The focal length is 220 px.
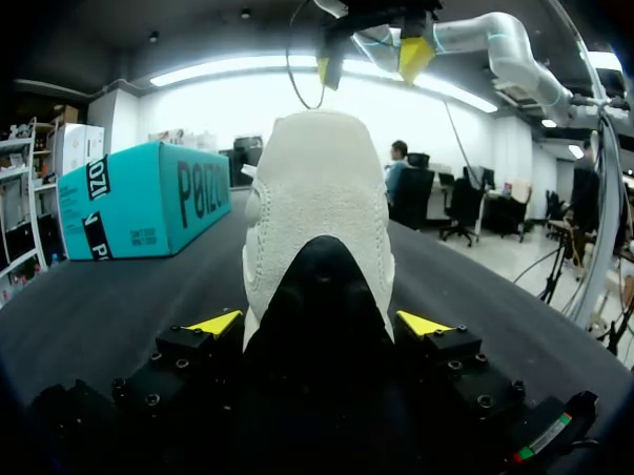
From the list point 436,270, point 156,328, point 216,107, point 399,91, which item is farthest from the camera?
point 399,91

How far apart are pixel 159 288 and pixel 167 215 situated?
0.380ft

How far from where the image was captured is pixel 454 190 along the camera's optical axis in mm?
2484

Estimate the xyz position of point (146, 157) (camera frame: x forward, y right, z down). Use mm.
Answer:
(211, -221, -104)

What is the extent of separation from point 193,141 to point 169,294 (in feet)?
10.01

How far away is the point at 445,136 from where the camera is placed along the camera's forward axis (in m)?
3.19

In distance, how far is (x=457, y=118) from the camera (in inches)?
122.14

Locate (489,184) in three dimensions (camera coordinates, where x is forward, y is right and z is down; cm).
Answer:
(324.5, 331.7, -102.8)

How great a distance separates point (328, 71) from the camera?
0.19 metres

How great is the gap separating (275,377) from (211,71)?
11.683ft

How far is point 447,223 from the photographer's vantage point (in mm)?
3447

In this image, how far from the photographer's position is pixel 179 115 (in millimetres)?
2538

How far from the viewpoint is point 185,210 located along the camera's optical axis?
30.6 centimetres

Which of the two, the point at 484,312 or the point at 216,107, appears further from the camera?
the point at 216,107

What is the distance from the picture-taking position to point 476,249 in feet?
7.97

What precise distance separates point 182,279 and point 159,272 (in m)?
0.04

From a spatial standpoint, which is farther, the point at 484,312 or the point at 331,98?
the point at 331,98

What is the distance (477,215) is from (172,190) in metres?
3.35

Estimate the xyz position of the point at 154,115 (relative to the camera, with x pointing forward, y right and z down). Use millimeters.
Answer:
(2451, -2642, -1976)

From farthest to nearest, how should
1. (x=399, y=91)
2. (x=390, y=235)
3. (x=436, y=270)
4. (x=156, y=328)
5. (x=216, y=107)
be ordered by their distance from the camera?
(x=399, y=91) > (x=216, y=107) > (x=390, y=235) > (x=436, y=270) > (x=156, y=328)

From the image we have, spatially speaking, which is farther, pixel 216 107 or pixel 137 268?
pixel 216 107

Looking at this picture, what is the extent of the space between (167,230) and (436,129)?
4135mm

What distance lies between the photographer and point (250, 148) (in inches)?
97.01
